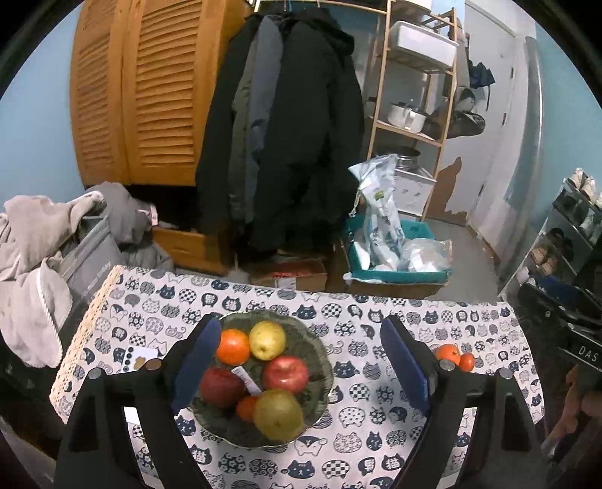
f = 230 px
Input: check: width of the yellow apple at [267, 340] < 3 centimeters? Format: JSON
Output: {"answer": false}
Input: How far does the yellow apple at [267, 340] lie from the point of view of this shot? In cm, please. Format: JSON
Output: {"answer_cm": 33.3}
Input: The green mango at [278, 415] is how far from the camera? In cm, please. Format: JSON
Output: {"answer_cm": 23.6}
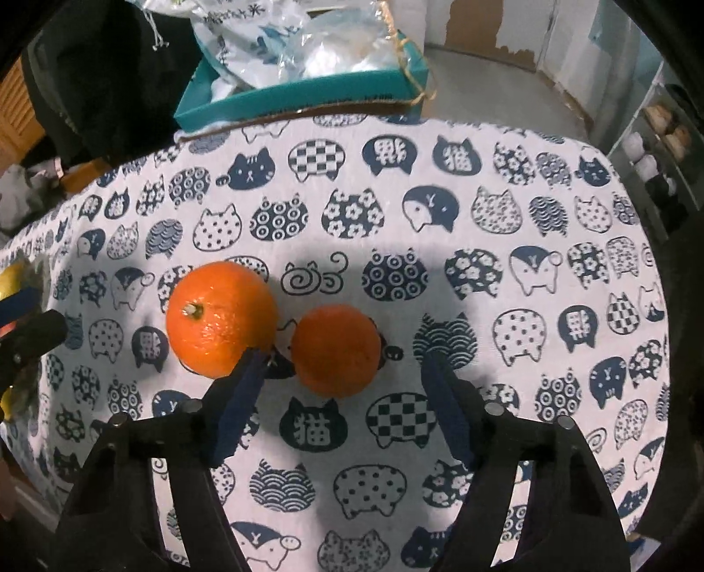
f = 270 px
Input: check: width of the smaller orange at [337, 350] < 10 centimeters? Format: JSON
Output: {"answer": true}
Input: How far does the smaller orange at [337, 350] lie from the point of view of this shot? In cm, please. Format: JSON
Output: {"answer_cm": 11.8}
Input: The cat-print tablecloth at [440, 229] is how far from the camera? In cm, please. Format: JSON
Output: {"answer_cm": 16.7}
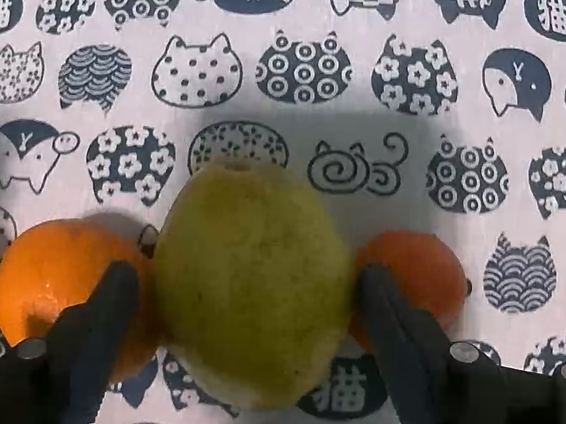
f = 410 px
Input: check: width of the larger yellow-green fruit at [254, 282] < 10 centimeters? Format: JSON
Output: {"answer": true}
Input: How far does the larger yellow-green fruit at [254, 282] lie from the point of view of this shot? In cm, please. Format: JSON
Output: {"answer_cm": 9.4}
